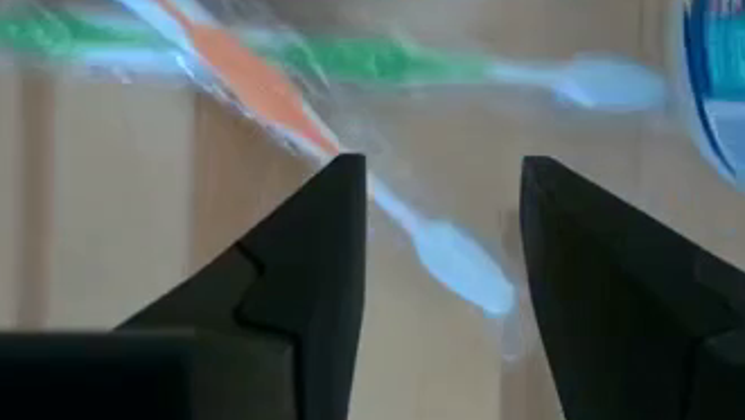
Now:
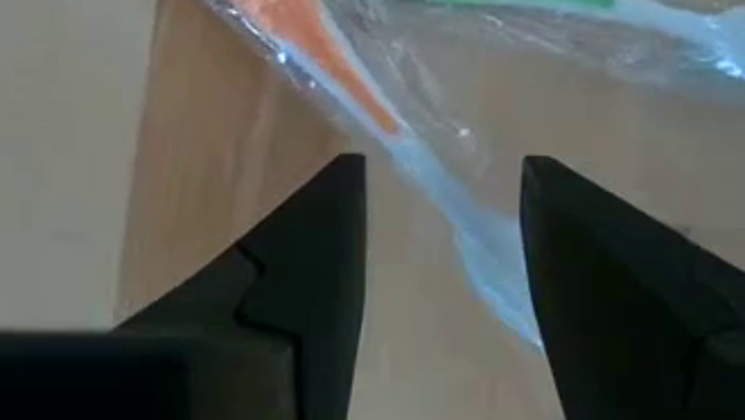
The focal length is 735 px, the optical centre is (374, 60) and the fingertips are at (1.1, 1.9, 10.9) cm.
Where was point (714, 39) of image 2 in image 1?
[565, 85]
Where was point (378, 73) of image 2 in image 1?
[344, 139]
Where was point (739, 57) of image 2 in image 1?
[583, 95]
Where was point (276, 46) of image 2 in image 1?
[276, 129]
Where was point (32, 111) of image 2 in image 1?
[119, 201]
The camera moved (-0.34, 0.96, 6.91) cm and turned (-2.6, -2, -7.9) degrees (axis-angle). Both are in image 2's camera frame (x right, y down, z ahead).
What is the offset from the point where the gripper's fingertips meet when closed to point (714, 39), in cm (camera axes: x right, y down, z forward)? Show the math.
Match in image 1: (565, 85)
Lens distortion: small
Without the rotation = (565, 85) rotated by (2.6, 2, 7.9) degrees = (589, 80)
Shift in x = 589 − 714 = -125 px
Pixels from centre = 589 − 374 = 215 px
Depth = (focal length × move right − pixels from centre × move ahead) / shift = (735 × (-0.34) − 215 × 6.91) / (-125) = (-249.9 − 1485.65) / (-125) = -1735.55 / (-125) = 13.9 cm
Right of the camera = (x − centre x) × depth / focal length = (714 − 374) × 13.9 / 735 = 6.4 cm
Down from the camera = (y − centre y) × depth / focal length = (39 − 60) × 13.9 / 735 = -0.4 cm
Offset = (right, down, depth) − fingertips = (6.4, -0.4, 13.9) − (1.1, 1.9, 10.9) = (5.3, -2.3, 3.0) cm
If I closed now, would that point be between the fingertips? no
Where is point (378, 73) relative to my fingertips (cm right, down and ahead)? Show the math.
Match in image 1: (344, 139)
Lens distortion: small
Without the rotation = (344, 139) rotated by (2.6, 2, 7.9) degrees = (361, 102)
Shift in y = 102 − 73 = 29 px
Pixels from centre = 102 − 60 = 42 px
Depth = (focal length × move down − pixels from centre × move ahead) / shift = (735 × 0.96 − 42 × 6.91) / 29 = (705.6 − 290.22) / 29 = 415.38 / 29 = 14.3 cm
Right of the camera = (x − centre x) × depth / focal length = (378 − 374) × 14.3 / 735 = 0.1 cm
Down from the camera = (y − centre y) × depth / focal length = (73 − 60) × 14.3 / 735 = 0.3 cm
Offset = (right, down, depth) − fingertips = (0.1, 0.3, 14.3) − (1.1, 1.9, 10.9) = (-1.0, -1.6, 3.4) cm
If I closed now, would that point be between the fingertips? no
